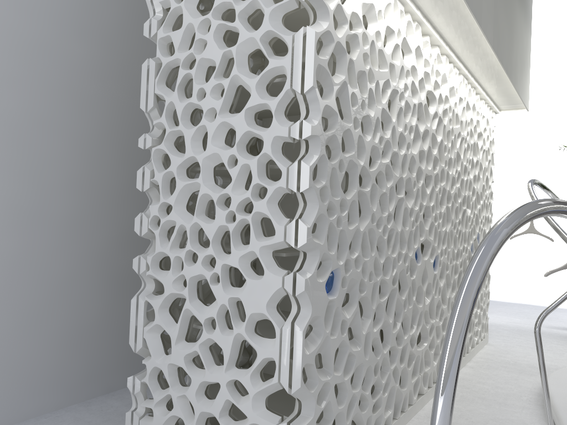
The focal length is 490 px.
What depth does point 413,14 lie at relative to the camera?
12.0 ft

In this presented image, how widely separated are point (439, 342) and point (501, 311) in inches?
211

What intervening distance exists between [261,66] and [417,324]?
246 centimetres

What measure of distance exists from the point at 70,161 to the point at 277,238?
7.10ft

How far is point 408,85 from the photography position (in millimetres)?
3649

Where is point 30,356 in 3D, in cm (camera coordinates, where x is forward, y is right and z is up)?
(361, -186, -106)

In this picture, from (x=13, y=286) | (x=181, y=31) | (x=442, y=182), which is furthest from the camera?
(x=442, y=182)

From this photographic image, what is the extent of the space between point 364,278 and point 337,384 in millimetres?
662

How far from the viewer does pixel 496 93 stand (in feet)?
19.3

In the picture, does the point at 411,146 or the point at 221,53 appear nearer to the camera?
the point at 221,53

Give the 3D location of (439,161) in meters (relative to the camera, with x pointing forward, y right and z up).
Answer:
(4.56, 1.45, 0.48)

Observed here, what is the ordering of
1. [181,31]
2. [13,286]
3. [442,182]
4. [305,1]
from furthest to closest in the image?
[442,182] > [13,286] > [181,31] > [305,1]

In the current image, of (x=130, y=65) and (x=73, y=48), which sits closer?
(x=73, y=48)

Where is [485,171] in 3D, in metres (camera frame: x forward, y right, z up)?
(6.20, 2.55, 0.51)

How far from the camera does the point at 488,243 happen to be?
4.90 ft

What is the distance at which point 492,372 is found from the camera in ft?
17.3

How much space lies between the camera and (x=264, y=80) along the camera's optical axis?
2.63 m

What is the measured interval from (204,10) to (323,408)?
2742 mm

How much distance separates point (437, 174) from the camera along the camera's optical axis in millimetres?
4380

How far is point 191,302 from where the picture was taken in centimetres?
284

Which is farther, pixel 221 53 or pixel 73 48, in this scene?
pixel 73 48

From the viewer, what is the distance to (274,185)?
2.54 metres

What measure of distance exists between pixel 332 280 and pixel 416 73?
1.98m
